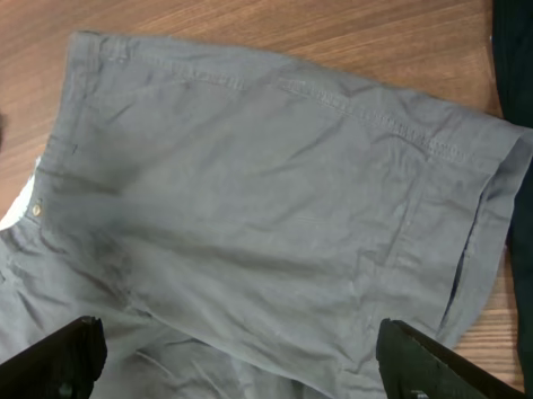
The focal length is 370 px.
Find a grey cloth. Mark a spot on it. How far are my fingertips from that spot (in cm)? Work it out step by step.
Where the fingertips would meet: pixel (239, 336), depth ≈ 9.5 cm
Grey cloth: pixel (272, 197), depth ≈ 35.9 cm
Ahead = object depth - fingertip depth = 35.9 - 9.5 = 26.4 cm
Right of the fingertips ≈ 3.2 cm
Down from the fingertips ≈ -3.9 cm
Distance = sqrt(ahead^2 + right^2 + down^2) = sqrt(26.4^2 + 3.2^2 + (-3.9)^2) = 26.9 cm
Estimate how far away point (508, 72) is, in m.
0.298
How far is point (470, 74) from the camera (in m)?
0.315
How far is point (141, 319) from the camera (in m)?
0.389
